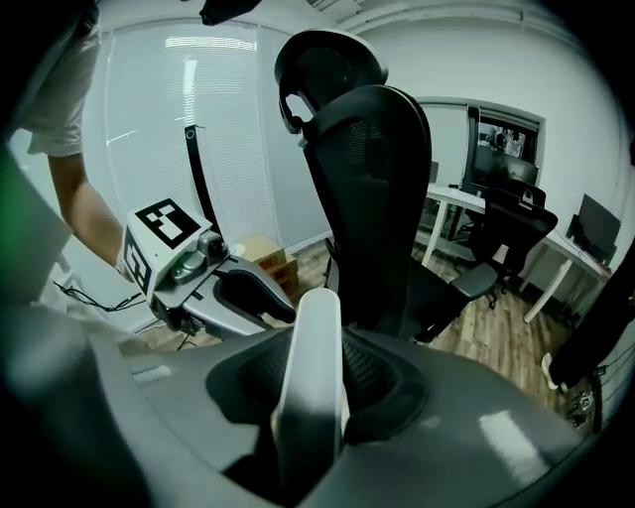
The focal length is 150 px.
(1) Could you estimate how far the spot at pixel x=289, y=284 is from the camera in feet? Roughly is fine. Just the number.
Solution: 4
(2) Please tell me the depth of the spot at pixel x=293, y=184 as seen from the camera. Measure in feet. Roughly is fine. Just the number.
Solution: 5
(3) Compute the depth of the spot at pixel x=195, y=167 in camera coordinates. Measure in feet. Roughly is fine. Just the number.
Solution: 2
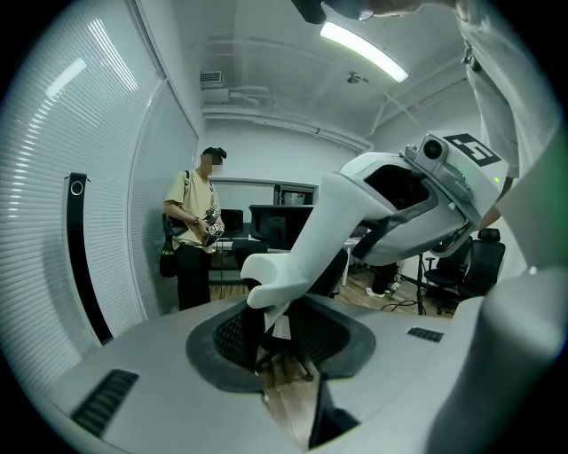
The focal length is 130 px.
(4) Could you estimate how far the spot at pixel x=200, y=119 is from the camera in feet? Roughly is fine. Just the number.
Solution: 5
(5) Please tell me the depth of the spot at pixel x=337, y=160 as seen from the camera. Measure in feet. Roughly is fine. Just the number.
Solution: 9
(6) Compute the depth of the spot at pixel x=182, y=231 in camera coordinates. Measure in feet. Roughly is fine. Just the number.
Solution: 3
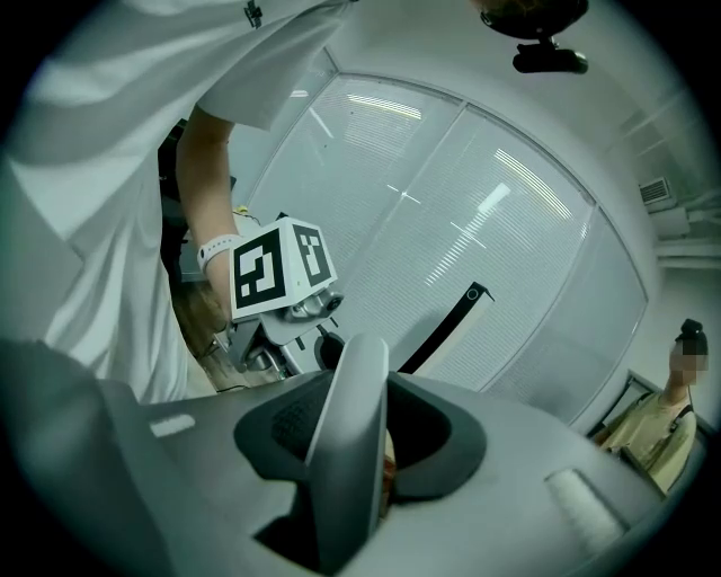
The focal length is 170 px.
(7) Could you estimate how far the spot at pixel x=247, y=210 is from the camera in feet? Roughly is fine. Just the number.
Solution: 4
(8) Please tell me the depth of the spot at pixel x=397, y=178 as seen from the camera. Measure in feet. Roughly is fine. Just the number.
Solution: 3
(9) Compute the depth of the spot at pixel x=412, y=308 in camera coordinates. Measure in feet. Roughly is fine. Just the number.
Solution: 3
